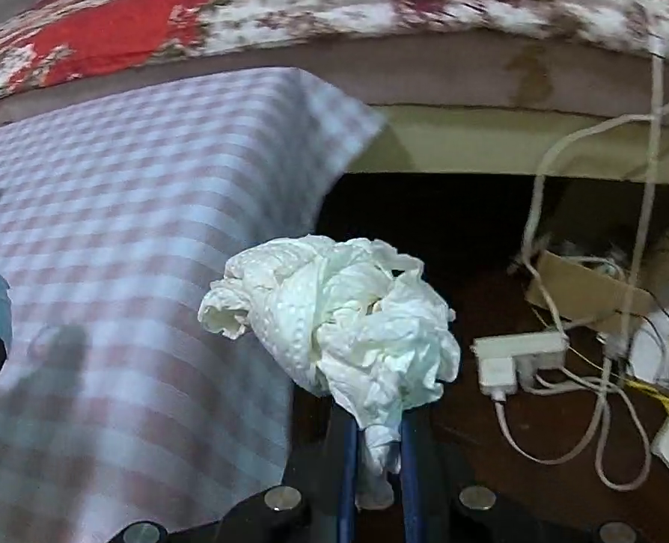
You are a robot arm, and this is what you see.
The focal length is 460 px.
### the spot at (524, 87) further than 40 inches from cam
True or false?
False

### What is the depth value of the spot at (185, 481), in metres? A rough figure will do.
0.18 metres

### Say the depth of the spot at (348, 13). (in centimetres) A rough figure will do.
42 centimetres

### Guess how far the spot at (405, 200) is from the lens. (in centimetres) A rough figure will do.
95 centimetres

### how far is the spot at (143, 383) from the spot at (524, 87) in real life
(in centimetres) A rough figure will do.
48 centimetres

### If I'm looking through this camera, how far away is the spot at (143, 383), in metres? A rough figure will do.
0.19 metres

